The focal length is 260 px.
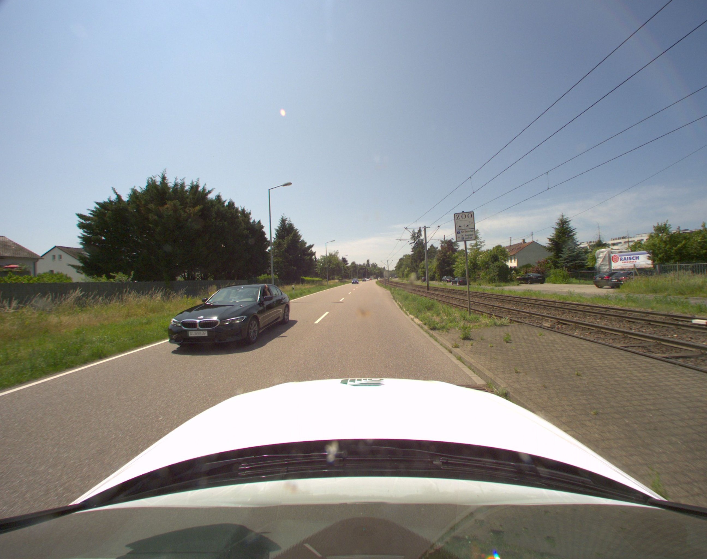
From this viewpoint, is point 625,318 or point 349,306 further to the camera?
point 349,306

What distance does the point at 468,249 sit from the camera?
7507cm

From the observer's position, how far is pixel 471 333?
6605mm

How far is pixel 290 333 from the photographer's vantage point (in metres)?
7.77

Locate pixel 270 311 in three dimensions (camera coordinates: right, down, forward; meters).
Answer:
(-2.56, 0.98, 7.75)

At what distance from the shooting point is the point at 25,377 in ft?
14.5

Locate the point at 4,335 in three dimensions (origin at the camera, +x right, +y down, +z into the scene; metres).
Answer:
(-9.45, 1.52, 7.06)

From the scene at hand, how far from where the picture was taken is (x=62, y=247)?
4433 centimetres

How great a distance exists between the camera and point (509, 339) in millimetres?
5627

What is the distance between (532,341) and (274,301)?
6.84 m

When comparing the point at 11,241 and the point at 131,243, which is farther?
the point at 11,241

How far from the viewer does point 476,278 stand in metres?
42.9

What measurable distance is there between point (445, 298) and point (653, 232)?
20.2 m

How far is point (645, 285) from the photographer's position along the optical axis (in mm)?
17475

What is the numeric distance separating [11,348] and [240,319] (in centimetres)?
534

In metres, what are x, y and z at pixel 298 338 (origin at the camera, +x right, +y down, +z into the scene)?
(-1.61, 1.60, 7.08)

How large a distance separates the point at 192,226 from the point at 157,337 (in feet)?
59.2

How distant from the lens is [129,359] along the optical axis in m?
5.60

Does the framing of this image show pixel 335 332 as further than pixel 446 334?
Yes

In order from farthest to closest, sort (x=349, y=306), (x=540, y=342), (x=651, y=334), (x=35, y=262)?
(x=35, y=262)
(x=349, y=306)
(x=651, y=334)
(x=540, y=342)

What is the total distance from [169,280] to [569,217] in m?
48.7

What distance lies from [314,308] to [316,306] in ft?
1.98

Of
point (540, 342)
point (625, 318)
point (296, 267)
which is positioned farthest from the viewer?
point (296, 267)
